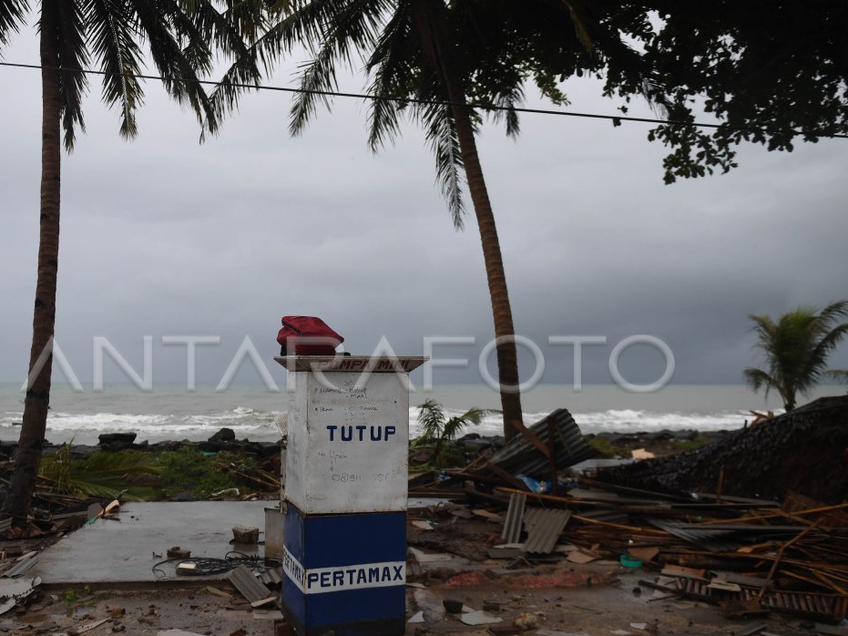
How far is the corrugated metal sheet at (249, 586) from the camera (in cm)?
491.4
